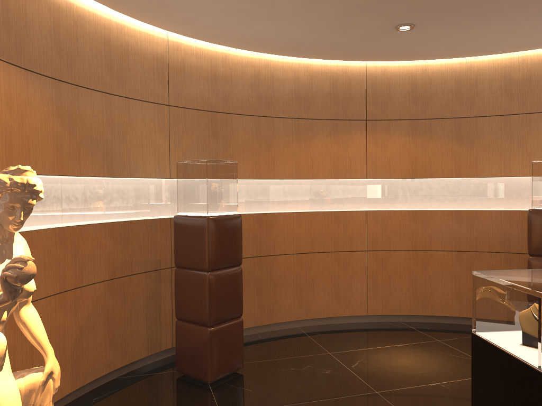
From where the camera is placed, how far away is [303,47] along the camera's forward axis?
5224 millimetres

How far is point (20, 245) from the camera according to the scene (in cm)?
205

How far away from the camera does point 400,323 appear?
5.98 metres

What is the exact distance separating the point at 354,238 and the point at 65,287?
138 inches

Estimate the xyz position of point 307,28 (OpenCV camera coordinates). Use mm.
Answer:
(356, -1719, 4611)

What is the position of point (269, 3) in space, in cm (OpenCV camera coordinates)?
(-2, -170, 399)

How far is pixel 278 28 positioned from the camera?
4617mm

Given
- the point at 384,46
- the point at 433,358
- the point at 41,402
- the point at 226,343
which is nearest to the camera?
the point at 41,402

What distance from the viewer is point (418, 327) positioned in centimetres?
582

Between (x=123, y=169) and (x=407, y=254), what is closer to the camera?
(x=123, y=169)

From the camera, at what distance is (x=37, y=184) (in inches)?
76.5

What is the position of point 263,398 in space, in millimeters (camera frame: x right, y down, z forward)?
(-59, 1617, 3870)

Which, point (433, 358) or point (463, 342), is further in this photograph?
point (463, 342)

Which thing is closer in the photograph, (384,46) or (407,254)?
(384,46)

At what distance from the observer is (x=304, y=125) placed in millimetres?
5785

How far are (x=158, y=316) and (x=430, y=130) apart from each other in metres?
3.94

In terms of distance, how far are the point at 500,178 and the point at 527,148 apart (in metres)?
0.46

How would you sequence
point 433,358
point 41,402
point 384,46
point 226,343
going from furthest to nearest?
point 384,46 → point 433,358 → point 226,343 → point 41,402

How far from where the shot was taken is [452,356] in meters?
4.82

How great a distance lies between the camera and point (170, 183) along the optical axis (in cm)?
482

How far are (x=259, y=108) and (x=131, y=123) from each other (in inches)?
65.7

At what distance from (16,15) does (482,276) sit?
11.4ft

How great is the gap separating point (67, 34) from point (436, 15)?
10.5 feet
